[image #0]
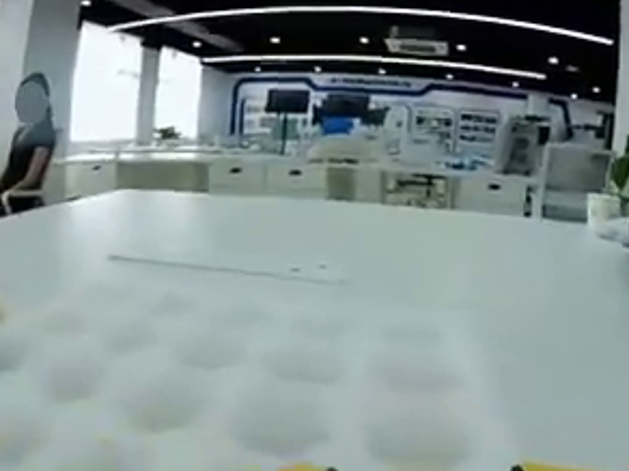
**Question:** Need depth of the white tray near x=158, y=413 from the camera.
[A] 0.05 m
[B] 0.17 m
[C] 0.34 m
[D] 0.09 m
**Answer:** B

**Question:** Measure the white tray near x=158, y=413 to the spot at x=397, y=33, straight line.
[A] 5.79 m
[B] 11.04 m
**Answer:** A

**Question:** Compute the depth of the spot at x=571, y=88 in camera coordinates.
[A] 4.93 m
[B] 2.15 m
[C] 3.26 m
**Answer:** A

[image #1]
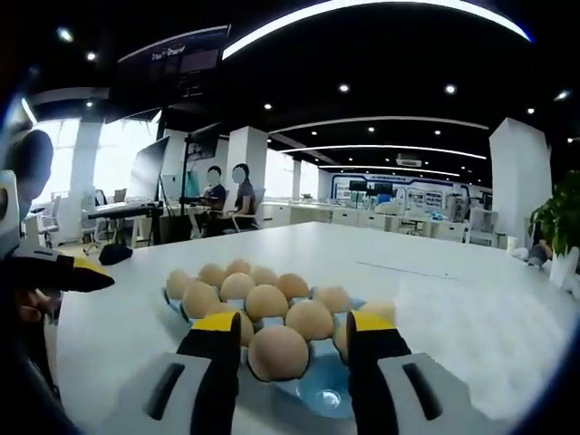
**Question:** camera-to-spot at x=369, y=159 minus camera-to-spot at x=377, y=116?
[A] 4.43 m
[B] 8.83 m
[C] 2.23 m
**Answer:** C

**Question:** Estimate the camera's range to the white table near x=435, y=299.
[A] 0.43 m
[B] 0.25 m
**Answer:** B

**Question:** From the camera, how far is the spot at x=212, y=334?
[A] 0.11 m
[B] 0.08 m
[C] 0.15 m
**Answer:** B

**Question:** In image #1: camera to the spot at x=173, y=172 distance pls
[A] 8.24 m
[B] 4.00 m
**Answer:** B

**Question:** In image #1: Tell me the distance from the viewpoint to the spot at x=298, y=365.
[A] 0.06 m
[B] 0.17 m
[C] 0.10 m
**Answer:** C

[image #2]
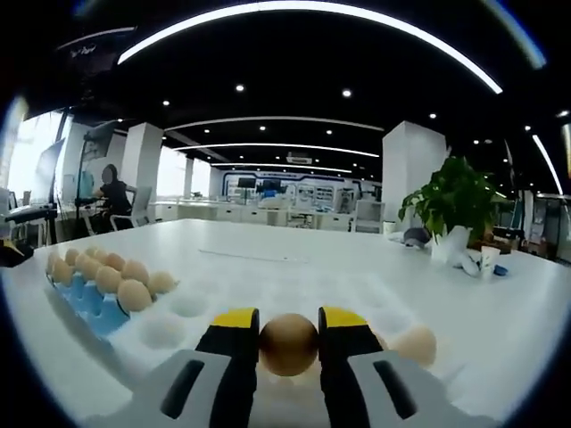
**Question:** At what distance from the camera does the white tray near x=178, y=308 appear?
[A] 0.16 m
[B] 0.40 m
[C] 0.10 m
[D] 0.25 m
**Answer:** A

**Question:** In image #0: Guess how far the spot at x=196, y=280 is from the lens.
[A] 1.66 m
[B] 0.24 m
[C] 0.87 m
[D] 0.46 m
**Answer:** D

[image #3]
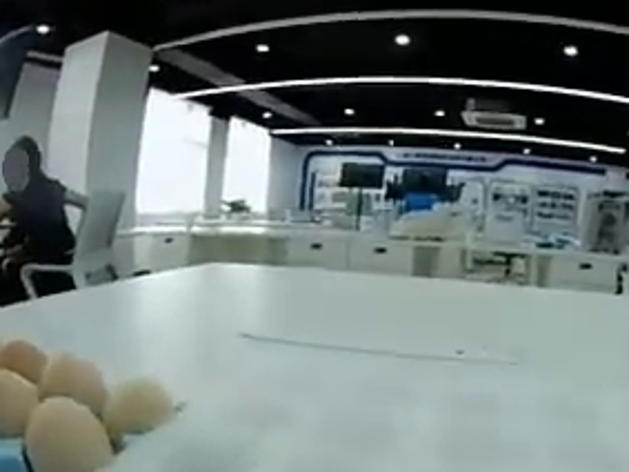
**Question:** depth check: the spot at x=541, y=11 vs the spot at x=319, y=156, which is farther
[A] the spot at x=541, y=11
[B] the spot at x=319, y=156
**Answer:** B

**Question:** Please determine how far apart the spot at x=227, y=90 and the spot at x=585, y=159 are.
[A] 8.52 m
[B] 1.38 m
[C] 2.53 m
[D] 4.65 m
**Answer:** D

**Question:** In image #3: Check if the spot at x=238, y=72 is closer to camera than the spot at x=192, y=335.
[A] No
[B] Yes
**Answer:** A

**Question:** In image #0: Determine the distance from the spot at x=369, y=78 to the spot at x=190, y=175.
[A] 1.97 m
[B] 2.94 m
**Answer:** B

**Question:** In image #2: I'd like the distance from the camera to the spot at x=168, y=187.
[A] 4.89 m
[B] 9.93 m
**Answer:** A

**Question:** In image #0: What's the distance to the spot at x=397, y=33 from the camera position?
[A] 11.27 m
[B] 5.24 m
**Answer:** B

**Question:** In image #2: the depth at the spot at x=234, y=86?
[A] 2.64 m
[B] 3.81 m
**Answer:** A

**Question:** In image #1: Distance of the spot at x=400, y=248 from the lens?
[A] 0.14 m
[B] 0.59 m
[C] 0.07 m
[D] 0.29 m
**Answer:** B

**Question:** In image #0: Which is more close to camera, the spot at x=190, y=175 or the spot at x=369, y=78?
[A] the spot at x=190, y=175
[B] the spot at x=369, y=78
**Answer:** A

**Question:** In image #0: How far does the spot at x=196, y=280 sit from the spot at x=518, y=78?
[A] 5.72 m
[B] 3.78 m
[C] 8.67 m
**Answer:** A

